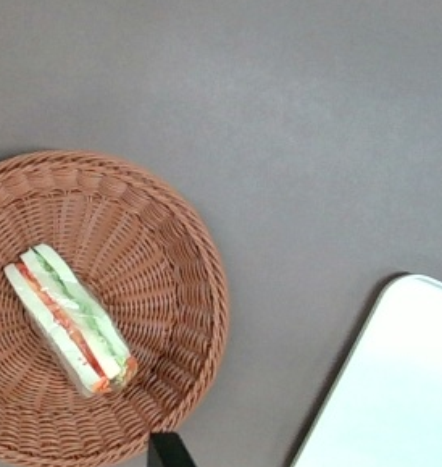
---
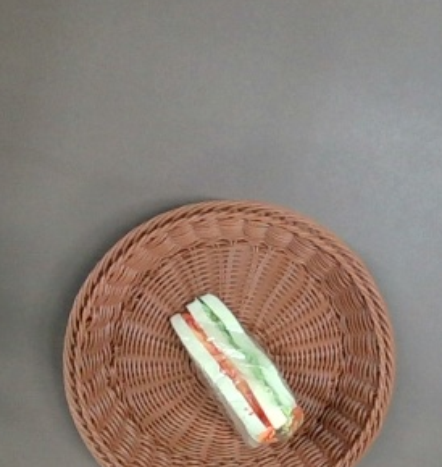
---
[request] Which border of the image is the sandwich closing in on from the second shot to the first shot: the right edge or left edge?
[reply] left edge
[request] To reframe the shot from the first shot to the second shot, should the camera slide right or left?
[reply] left
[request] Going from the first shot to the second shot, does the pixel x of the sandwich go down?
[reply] no
